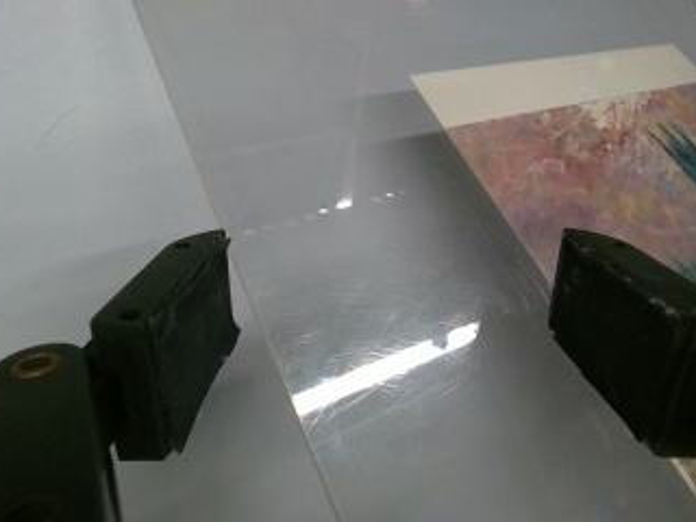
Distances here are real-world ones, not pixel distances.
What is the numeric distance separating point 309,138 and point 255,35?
43 mm

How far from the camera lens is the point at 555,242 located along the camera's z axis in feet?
0.389

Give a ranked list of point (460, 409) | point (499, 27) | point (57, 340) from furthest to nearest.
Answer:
1. point (499, 27)
2. point (460, 409)
3. point (57, 340)

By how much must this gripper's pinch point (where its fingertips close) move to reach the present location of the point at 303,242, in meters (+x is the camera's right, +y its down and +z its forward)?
(-0.026, -0.013, 0.027)

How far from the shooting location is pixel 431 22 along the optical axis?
7.49 inches

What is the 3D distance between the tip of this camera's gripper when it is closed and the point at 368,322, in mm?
27

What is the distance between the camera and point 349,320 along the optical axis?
0.444 feet

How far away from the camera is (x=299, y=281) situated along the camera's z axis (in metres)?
0.135

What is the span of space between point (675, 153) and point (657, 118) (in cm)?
1.7

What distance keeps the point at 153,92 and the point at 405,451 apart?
127 millimetres

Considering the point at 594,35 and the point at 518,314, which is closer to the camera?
the point at 518,314

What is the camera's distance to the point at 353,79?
0.168m

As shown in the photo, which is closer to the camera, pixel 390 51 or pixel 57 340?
pixel 57 340

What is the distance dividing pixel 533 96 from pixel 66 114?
0.139m

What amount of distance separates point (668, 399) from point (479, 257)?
0.291 ft

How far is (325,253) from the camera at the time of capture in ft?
0.462

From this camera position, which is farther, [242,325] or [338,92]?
[338,92]

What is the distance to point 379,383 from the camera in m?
0.131

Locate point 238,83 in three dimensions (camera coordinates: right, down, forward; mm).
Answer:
(-35, -57, 153)

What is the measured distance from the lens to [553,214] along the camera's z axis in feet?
0.406

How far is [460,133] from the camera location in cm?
13.2

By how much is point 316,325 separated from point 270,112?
0.071 meters

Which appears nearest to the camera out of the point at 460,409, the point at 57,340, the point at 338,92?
the point at 57,340

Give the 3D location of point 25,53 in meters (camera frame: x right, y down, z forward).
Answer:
(-0.092, -0.059, 0.136)

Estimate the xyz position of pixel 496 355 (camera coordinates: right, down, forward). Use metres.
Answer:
(0.046, 0.029, 0.145)

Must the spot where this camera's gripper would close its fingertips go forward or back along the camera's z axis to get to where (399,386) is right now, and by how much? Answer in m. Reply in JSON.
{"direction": "forward", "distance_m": 0.019}

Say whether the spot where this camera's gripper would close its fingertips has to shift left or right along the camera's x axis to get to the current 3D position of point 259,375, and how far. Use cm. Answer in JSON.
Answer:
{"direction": "left", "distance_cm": 3.6}
